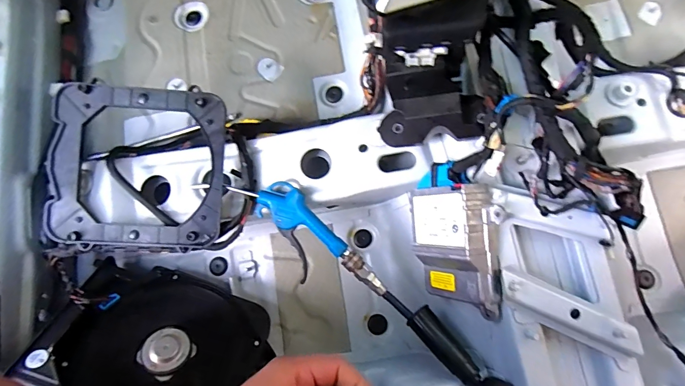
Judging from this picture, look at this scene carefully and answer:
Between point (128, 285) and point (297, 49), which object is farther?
point (297, 49)

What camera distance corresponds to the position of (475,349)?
1.584 ft

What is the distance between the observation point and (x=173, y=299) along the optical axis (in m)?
0.530

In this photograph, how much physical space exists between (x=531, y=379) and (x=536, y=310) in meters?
0.077

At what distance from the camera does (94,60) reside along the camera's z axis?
27.14 inches

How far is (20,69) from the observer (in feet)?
1.871

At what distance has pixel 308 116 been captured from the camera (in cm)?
64.0

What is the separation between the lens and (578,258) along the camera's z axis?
0.447 meters

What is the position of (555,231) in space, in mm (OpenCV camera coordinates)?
(251, 46, 446)

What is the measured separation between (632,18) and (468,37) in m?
0.538

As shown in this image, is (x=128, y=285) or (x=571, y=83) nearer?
(x=571, y=83)

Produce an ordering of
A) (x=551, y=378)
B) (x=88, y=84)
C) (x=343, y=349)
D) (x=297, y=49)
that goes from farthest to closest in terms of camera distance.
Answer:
1. (x=297, y=49)
2. (x=343, y=349)
3. (x=88, y=84)
4. (x=551, y=378)

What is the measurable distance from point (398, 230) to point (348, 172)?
0.134 meters

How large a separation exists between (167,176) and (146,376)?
10.15 inches

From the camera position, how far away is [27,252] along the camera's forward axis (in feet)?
1.722

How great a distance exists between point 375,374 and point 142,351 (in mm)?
311

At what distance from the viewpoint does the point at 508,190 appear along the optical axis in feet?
1.482

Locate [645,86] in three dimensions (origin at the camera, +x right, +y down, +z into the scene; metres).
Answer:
(0.414, -0.146, 0.518)

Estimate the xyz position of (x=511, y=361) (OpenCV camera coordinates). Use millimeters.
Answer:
(197, 196, 442)

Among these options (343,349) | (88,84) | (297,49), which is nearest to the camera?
(88,84)

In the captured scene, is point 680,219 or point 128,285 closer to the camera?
point 128,285

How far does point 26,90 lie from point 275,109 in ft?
1.219

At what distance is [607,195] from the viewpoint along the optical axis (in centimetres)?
42.4
